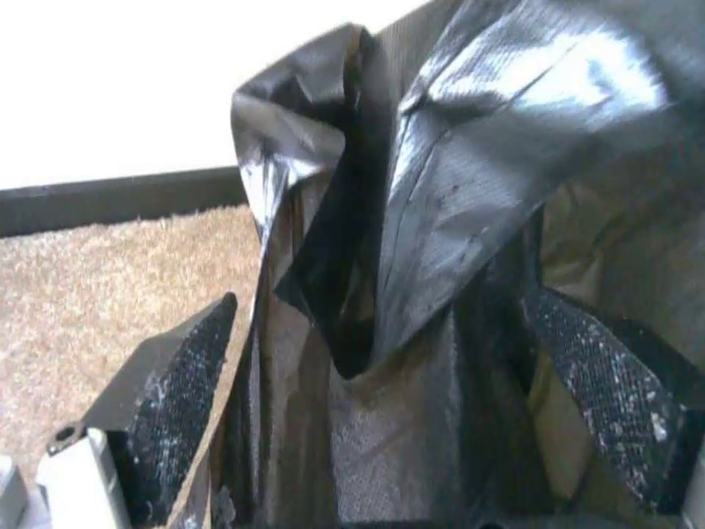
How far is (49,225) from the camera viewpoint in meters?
0.414

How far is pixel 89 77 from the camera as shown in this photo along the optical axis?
34.0 centimetres

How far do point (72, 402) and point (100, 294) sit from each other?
0.092 meters

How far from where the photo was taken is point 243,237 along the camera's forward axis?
0.467 meters

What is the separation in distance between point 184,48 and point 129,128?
0.106 metres

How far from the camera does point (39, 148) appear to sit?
0.379 metres

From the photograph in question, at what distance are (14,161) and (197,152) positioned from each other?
0.607 ft

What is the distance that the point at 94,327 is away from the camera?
0.387 meters

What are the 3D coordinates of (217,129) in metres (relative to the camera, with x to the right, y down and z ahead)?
(-0.164, -0.129, 0.430)

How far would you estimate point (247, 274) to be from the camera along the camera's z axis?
44.7 cm

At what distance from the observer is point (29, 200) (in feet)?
1.314

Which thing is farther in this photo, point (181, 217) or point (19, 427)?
point (181, 217)

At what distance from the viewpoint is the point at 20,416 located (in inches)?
13.63

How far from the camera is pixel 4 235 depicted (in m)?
0.403

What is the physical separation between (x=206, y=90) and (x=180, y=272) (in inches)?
6.47

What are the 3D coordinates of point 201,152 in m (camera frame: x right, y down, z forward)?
(-0.189, -0.112, 0.446)

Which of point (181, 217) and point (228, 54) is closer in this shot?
point (228, 54)

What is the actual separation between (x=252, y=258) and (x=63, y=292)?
208mm

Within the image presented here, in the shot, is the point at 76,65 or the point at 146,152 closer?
the point at 76,65

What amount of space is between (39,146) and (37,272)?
106 millimetres

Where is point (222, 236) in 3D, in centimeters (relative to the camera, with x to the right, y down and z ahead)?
(-16.9, -3.3, 46.1)
